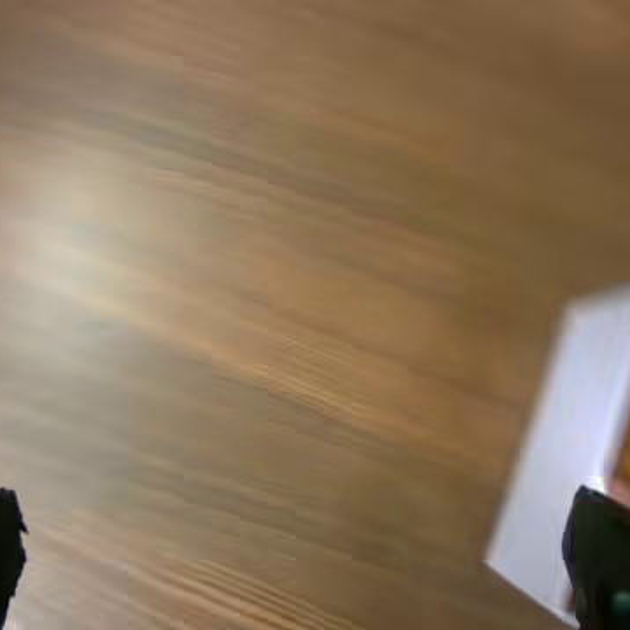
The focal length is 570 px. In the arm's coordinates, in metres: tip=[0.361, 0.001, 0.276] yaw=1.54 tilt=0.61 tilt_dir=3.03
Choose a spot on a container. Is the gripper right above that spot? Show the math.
Container: pixel (573, 445)
Spot straight below the gripper: (270, 432)
Offset right in the picture ≈ 0.173 m
Offset up in the picture ≈ -0.004 m
Picture right, in the arm's axes = (cos(yaw), sin(yaw)) = (cos(1.54), sin(1.54)) = (0.031, 1.000)
Picture up, in the arm's axes = (-sin(yaw), cos(yaw)) = (-1.000, 0.031)
Move = offset right · picture right + offset up · picture up = 0.173 · (0.031, 1.000) + (-0.004) · (-1.000, 0.031) = (0.009, 0.173) m
New position = tip + move = (0.361, 0.001) + (0.009, 0.173) = (0.370, 0.174) m
Length of the move = √(0.009² + 0.173²) = 0.173 m
Lined up (within 0.02 m)? 0.173 ≥ 0.02, so no
